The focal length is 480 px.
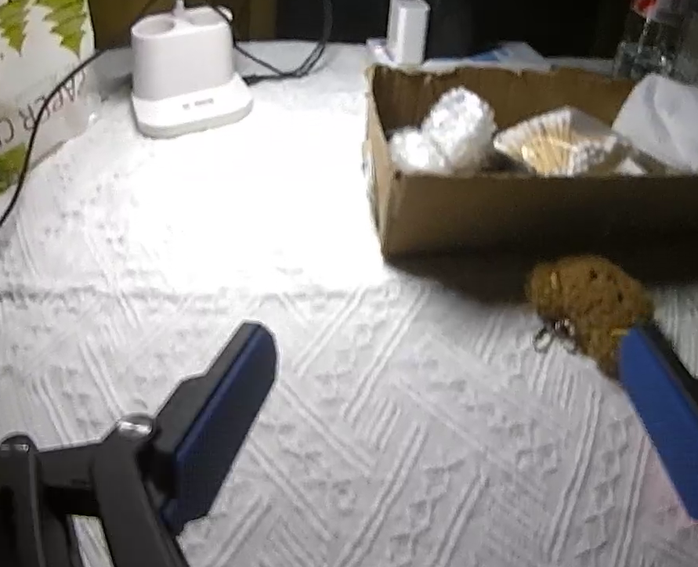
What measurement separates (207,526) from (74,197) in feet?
0.78

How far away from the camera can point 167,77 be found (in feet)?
1.18

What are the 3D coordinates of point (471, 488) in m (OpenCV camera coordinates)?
(0.048, 0.090, 0.190)

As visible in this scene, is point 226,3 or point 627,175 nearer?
point 627,175

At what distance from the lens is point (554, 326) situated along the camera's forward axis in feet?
0.80

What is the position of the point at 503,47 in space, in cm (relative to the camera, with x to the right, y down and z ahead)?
(16.3, -25.6, 45.7)

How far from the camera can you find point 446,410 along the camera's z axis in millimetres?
216

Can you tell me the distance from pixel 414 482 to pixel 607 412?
4.07 inches

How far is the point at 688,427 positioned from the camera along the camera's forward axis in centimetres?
7.1

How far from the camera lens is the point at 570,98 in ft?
1.08

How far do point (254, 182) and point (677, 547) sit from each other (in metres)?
0.33

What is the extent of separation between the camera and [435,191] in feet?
0.77

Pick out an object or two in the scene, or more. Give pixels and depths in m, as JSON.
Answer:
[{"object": "lit desk lamp", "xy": [188, 81], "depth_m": 0.371}, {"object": "cardboard box", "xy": [548, 207], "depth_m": 0.249}, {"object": "brown knitted plush", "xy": [593, 296], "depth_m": 0.224}]

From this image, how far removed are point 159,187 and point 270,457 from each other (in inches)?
7.97

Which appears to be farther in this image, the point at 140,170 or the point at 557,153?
the point at 140,170

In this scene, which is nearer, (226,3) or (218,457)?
(218,457)

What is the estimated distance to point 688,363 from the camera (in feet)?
0.74

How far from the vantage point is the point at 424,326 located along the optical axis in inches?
9.81
